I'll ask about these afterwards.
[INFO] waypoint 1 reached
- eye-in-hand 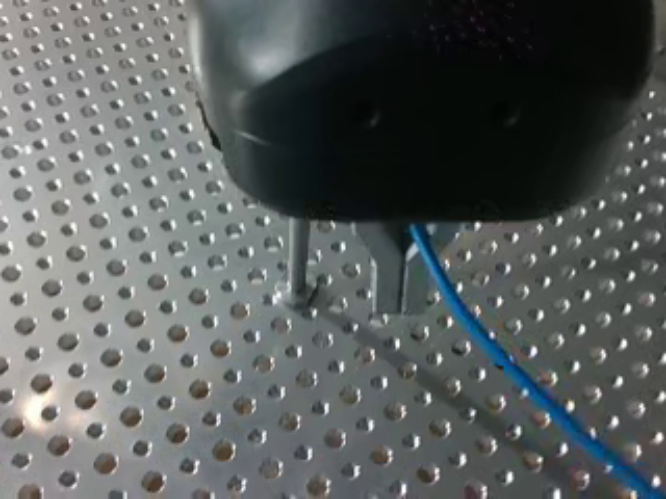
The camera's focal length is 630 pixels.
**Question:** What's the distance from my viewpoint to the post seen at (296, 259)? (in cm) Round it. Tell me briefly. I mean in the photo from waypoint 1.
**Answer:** It's roughly 26cm from the lens.

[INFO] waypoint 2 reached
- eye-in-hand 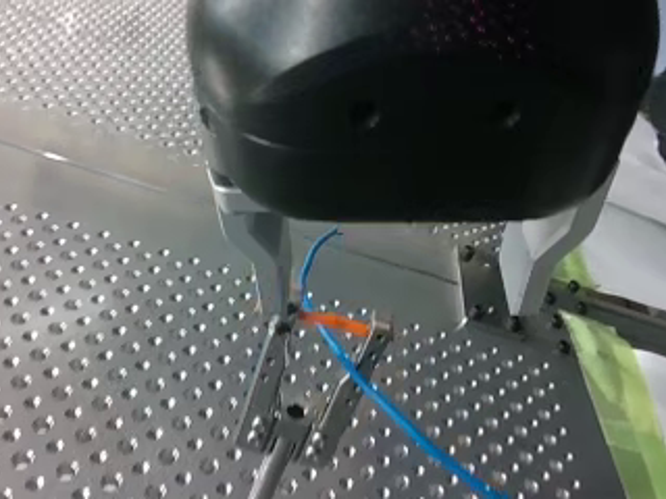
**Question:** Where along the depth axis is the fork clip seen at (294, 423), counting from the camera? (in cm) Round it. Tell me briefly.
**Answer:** Looks like 19cm.

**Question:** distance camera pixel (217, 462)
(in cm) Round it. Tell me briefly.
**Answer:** The camera is 31cm from pixel (217, 462).

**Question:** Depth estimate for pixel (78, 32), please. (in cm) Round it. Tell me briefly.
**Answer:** The camera is 66cm from pixel (78, 32).

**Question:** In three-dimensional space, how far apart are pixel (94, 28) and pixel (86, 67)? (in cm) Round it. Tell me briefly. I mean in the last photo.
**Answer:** roughly 10cm

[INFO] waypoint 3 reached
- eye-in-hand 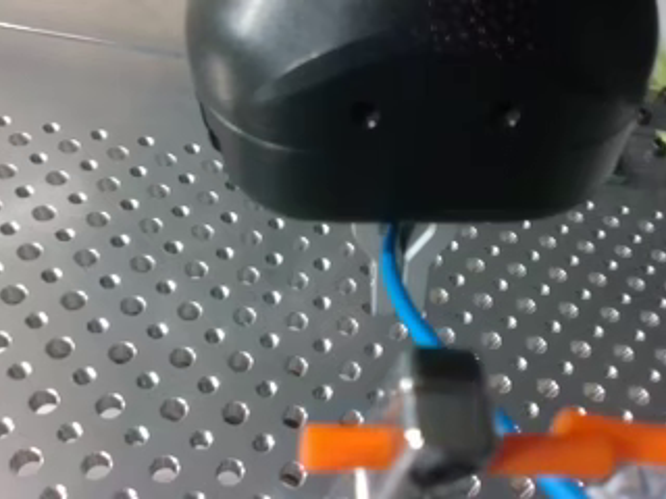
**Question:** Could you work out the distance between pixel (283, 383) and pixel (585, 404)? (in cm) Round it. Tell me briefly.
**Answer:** Close to 12cm.

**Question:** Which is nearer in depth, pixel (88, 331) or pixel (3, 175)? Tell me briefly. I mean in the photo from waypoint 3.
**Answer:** Should be pixel (88, 331).

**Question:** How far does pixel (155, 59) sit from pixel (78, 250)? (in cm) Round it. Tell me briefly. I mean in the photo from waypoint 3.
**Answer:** Close to 13cm.

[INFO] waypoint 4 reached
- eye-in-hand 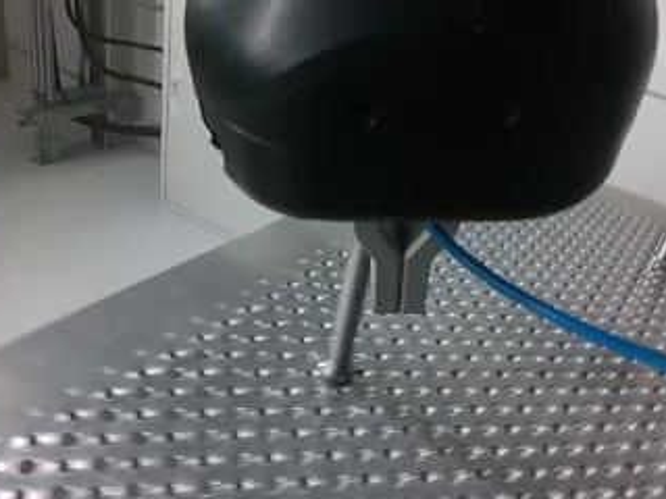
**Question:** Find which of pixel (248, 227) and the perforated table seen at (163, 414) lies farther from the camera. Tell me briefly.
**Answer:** pixel (248, 227)

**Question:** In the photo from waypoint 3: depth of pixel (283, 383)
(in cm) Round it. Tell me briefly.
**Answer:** I'd say 22cm.

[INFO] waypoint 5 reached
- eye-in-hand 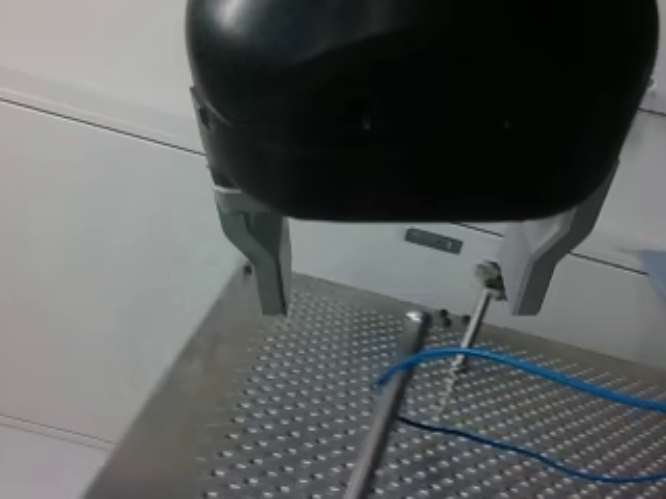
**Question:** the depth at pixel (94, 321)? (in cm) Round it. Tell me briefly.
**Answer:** That's 131cm.

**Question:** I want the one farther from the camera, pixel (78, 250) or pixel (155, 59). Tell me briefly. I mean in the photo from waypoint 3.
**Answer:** The farther one is pixel (155, 59).

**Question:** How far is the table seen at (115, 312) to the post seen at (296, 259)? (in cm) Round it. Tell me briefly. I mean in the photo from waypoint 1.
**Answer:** Roughly 9cm in a straight line.

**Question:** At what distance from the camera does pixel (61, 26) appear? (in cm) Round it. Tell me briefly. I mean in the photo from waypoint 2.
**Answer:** Looks like 66cm.

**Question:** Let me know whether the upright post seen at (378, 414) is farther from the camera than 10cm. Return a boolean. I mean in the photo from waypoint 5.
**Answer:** true

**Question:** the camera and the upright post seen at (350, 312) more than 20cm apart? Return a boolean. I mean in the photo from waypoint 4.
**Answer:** true

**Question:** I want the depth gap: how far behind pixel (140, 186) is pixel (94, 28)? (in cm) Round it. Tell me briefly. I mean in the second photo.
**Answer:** Just about 20cm.

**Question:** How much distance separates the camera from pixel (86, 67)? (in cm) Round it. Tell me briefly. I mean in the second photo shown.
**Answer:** Its depth is about 60cm.

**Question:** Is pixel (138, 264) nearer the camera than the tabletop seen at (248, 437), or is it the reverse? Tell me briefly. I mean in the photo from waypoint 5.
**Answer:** It looks like the tabletop seen at (248, 437) is nearer.

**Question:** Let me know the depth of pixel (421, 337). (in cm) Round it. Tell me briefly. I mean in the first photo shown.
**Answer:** Its depth is about 29cm.

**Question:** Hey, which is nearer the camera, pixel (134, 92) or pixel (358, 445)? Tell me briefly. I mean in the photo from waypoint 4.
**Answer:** Pixel (358, 445) is in front.

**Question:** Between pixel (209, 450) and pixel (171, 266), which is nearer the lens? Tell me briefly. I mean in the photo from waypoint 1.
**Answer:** The closer one is pixel (209, 450).

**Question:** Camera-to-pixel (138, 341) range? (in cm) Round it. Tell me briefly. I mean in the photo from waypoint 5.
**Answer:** Approximately 132cm.

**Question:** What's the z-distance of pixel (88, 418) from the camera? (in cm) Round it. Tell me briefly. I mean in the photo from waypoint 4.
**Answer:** The camera is 29cm from pixel (88, 418).

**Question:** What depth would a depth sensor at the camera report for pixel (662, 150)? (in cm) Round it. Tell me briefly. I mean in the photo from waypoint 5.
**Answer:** It's 139cm away.

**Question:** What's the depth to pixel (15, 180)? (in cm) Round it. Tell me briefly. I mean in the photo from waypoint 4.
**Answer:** It's about 184cm away.

